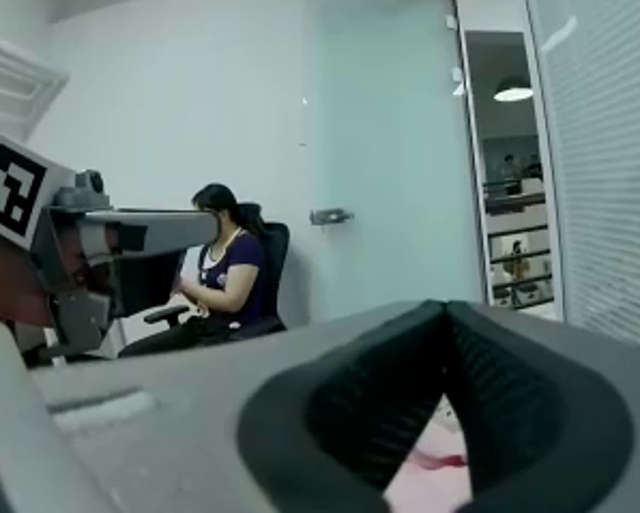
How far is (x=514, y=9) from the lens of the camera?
1513 millimetres

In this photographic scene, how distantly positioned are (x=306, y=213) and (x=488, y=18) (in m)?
1.802

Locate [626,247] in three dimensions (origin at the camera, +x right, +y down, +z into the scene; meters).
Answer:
(0.618, 0.033, 0.494)

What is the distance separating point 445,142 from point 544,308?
1.458 m

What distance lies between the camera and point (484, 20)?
1585mm

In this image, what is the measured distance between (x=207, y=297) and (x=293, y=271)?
0.544 m

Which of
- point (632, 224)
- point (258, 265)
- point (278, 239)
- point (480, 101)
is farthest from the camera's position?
point (480, 101)

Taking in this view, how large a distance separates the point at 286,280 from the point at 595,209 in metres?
1.672

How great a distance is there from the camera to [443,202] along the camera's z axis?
1.716 metres

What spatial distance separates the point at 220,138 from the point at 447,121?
135.8cm

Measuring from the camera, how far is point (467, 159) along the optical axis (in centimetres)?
163.2

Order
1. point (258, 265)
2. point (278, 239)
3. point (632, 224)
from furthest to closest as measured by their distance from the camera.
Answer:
point (278, 239), point (258, 265), point (632, 224)

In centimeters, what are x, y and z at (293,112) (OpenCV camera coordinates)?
(-19.1, -80.1, 180.6)

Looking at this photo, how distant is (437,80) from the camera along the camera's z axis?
156.9cm

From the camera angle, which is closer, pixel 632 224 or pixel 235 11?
pixel 632 224

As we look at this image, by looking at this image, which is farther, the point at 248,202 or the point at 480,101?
the point at 480,101

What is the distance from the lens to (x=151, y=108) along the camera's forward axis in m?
2.016

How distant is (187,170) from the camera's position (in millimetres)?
2030

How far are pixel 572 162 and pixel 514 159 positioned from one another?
208.1 cm

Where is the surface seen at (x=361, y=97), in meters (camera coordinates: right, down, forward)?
(0.195, -0.880, 1.692)

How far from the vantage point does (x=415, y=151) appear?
1.689m

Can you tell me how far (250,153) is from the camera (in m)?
1.914

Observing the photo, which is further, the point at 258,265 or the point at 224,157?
the point at 224,157
